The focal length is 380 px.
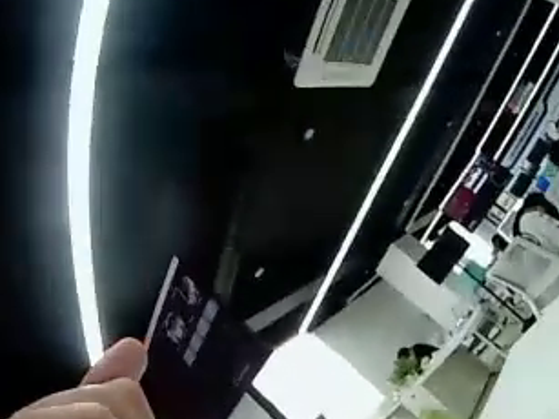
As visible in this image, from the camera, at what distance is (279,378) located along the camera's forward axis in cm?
489.2

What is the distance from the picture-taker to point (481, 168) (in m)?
2.864

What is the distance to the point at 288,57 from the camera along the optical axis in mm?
2405

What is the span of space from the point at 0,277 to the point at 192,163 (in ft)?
4.587

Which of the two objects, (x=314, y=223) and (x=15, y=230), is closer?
(x=15, y=230)

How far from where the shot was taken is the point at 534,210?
206.7cm

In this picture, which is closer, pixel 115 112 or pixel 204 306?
pixel 204 306

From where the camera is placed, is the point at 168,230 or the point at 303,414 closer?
the point at 168,230

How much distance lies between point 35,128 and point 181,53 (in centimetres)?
85.2

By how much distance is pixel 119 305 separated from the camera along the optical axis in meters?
2.680

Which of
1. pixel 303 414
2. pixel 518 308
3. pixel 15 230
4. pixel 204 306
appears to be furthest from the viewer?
pixel 303 414

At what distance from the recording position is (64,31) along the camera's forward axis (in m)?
1.365

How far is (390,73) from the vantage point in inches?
128.64

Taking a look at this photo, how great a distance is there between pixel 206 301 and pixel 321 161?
2676 mm

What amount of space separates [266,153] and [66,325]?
189.6 centimetres

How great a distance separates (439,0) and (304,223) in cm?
258.6

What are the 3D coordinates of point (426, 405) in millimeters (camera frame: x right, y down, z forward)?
(1544, 2031, 3448)

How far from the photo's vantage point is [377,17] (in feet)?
8.220

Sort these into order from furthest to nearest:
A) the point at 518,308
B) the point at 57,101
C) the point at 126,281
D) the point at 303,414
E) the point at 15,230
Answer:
the point at 303,414 → the point at 518,308 → the point at 126,281 → the point at 15,230 → the point at 57,101

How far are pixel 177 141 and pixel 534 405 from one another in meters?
2.208

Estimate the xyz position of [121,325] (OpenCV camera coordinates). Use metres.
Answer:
(-1.294, 0.882, 2.813)

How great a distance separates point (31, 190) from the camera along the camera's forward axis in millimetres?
1660

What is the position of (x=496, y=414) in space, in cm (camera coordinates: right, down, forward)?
(53.5, 49.3, 74.1)
